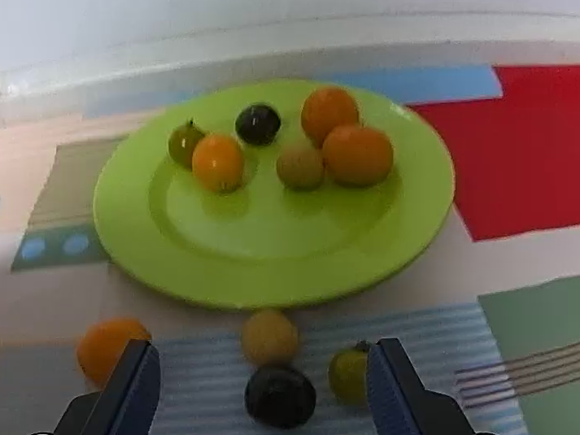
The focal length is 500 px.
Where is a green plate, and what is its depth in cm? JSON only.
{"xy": [255, 258], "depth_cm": 26.3}
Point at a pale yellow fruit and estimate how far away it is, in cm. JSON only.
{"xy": [269, 336], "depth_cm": 20.6}
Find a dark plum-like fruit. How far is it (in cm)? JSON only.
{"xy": [279, 394], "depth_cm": 18.2}
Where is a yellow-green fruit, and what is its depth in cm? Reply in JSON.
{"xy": [348, 372], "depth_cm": 18.9}
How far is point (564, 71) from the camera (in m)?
0.375
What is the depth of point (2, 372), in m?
0.225
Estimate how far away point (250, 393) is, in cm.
18.6
